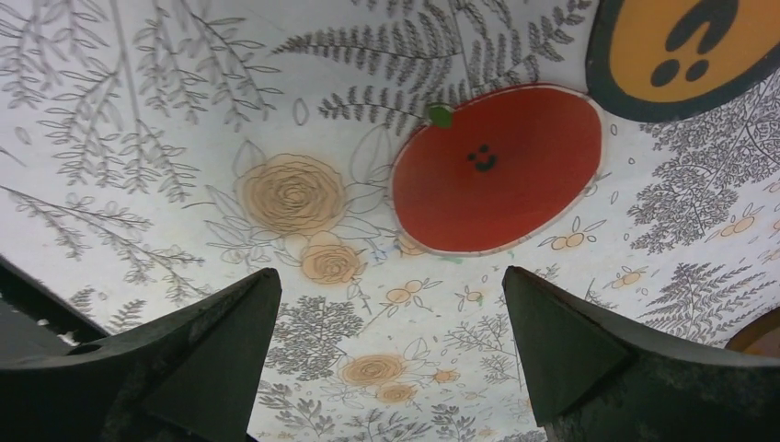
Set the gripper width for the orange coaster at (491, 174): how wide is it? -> My estimate is 8.7 centimeters.
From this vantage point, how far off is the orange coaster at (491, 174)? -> Around 15.9 centimeters.
